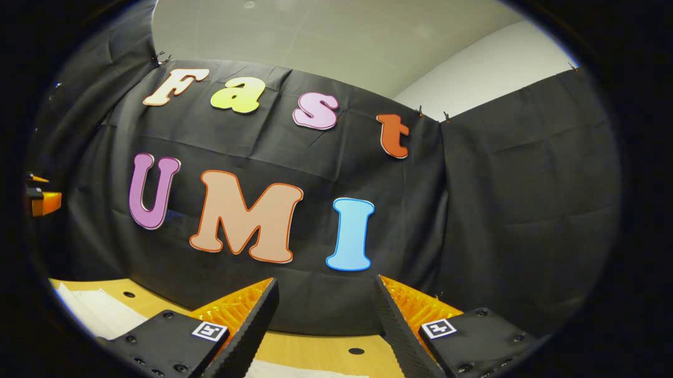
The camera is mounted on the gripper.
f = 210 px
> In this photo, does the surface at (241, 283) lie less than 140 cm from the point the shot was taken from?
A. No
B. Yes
B
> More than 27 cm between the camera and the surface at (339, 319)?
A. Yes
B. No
A
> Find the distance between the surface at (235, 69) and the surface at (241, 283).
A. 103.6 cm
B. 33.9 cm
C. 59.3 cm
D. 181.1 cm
A
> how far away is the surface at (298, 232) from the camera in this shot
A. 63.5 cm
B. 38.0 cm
A
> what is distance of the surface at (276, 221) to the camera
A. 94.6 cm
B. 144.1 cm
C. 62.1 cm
C
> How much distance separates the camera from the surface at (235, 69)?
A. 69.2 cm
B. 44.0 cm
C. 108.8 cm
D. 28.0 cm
A
